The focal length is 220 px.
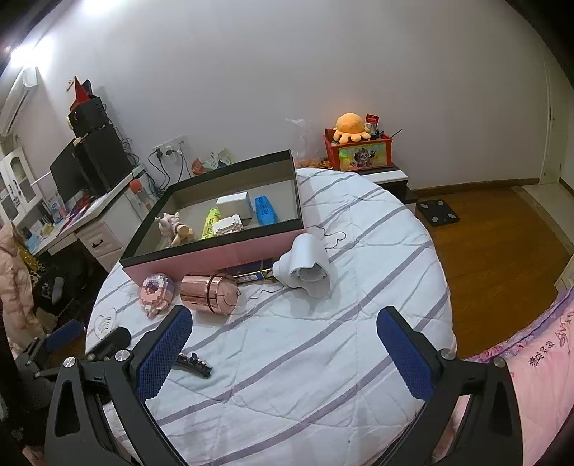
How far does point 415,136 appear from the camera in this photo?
3.551 ft

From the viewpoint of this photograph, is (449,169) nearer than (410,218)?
No

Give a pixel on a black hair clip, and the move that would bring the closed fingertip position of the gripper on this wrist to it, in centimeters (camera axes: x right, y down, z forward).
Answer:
(194, 364), offset (-9.0, 8.2, 5.6)

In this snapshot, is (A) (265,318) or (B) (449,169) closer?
(A) (265,318)

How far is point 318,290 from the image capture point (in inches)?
8.96

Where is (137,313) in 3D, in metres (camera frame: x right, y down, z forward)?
(-0.211, 0.098, 0.260)

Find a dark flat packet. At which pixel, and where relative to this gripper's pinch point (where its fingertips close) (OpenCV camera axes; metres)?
(248,269), offset (-0.043, -0.009, 0.131)

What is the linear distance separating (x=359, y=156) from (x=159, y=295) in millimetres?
1041

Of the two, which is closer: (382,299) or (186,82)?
(382,299)

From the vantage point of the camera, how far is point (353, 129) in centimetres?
93.0

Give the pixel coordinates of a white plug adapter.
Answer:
[309, 271]

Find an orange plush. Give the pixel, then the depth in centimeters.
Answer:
(350, 126), 92.2 centimeters

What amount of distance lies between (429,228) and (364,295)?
1.280 metres

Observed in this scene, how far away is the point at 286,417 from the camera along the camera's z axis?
139 millimetres

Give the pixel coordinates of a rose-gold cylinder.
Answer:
(210, 294)

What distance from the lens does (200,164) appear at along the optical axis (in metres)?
1.176

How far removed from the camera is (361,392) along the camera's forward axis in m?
0.140

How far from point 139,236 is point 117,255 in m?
0.937

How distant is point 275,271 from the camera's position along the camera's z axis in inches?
9.25

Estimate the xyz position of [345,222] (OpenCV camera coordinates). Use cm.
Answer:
(8.5, -3.2, 29.5)

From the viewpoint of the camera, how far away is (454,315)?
2.472 ft

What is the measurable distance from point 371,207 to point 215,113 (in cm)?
110.6
